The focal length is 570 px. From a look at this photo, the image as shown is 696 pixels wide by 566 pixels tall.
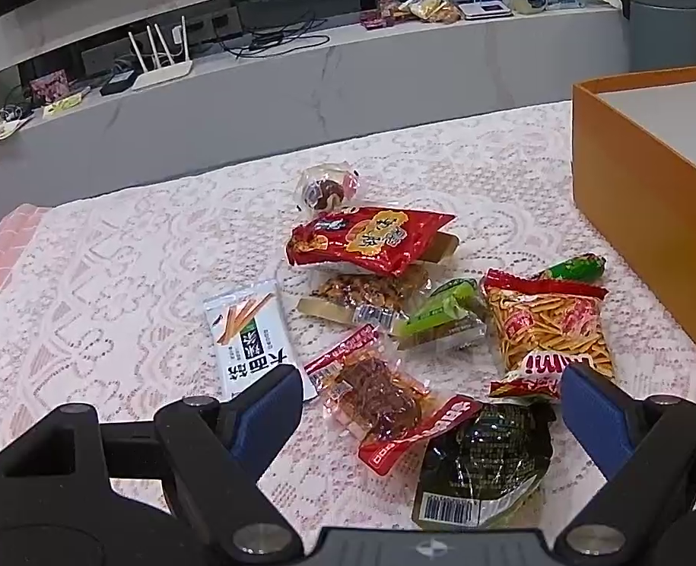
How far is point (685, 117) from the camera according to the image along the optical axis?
0.442 m

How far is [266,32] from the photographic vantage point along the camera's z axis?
1.778 meters

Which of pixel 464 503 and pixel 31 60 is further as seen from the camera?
pixel 31 60

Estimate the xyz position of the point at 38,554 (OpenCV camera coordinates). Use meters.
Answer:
(-0.039, 0.033, 0.056)

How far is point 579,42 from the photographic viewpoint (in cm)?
154.1

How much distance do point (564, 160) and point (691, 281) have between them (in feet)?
0.893

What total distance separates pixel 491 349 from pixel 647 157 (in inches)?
6.61

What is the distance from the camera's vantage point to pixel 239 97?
63.95 inches

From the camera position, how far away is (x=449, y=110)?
1.683 metres

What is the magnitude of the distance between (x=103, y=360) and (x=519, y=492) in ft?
1.114

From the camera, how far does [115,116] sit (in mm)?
1622

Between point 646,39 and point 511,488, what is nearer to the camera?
point 511,488

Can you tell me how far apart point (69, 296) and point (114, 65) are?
1.533 metres

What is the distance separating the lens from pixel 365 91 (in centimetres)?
163.4

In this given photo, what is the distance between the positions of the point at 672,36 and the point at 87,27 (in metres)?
1.902

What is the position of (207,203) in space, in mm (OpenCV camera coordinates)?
(-161, -87, 625)

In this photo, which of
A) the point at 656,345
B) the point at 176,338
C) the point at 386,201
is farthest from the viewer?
the point at 386,201

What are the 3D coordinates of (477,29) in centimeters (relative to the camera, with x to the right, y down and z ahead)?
(36.8, -75.0, 152.7)

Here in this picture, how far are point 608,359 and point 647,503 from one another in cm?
26.9

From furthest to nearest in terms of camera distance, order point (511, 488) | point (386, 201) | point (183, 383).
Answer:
point (386, 201) → point (183, 383) → point (511, 488)

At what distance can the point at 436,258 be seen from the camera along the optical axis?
1.417 ft

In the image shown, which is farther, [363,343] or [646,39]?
[646,39]

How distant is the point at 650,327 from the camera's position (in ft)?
1.139
